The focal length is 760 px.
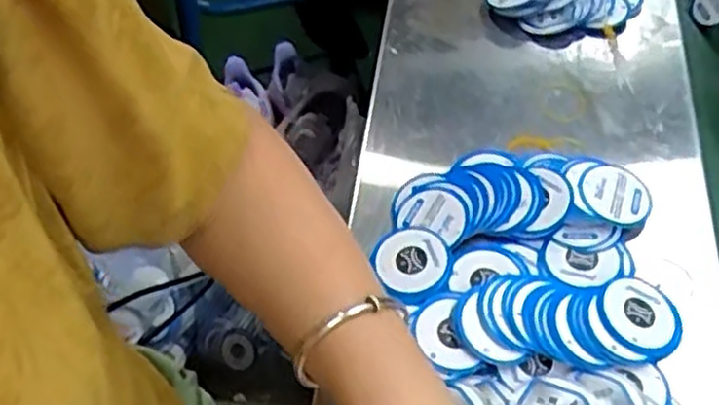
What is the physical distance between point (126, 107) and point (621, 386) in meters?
0.299

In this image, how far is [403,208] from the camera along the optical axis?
501 mm

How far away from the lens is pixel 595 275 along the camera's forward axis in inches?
18.42

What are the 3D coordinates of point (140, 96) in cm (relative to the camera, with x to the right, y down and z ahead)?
(-9.0, -4.4, 31.4)

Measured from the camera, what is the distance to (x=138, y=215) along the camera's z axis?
361 mm

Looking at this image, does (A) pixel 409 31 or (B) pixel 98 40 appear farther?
(A) pixel 409 31

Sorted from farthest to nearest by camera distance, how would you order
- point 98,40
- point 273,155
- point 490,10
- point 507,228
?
point 490,10 → point 507,228 → point 273,155 → point 98,40

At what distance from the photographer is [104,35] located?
0.944 ft

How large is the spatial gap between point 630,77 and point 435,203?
0.658 ft

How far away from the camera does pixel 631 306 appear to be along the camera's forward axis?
17.57 inches

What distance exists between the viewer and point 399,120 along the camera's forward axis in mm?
564

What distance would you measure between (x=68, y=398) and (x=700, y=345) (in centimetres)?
34.9

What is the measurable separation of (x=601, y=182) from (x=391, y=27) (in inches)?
8.66

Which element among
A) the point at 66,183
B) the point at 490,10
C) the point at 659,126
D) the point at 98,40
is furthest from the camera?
the point at 490,10

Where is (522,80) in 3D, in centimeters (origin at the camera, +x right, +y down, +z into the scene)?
(12.5, -9.3, 58.1)

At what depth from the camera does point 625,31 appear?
597 mm

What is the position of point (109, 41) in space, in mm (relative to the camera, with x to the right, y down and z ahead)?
(-95, -61, 290)

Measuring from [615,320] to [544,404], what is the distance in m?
0.069

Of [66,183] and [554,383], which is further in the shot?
[554,383]

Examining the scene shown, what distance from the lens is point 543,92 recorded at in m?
0.569

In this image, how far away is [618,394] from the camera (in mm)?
418

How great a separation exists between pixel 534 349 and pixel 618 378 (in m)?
0.048

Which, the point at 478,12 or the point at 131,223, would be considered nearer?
the point at 131,223
